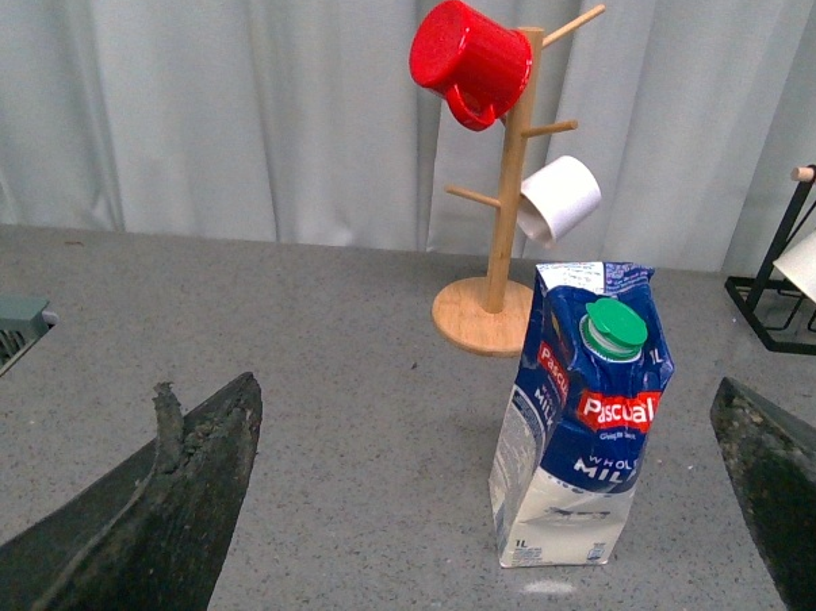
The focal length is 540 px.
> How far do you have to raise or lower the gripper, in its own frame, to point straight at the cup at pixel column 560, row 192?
Down by 10.4 cm.
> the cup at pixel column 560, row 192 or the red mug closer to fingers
The red mug.
